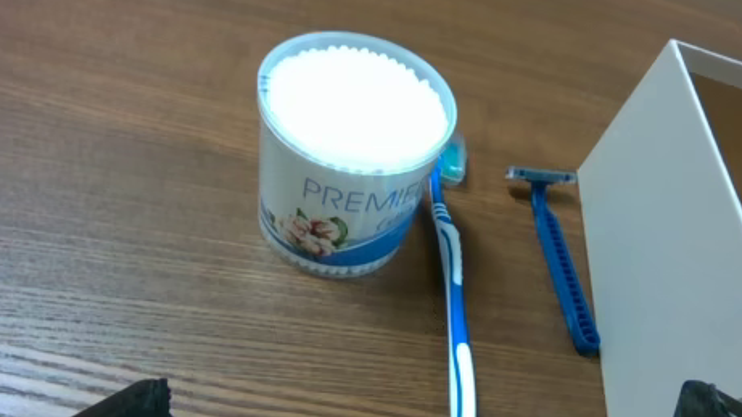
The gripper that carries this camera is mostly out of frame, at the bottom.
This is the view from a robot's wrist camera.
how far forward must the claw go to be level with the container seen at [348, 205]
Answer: 11.7 centimeters
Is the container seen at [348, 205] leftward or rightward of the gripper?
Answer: left
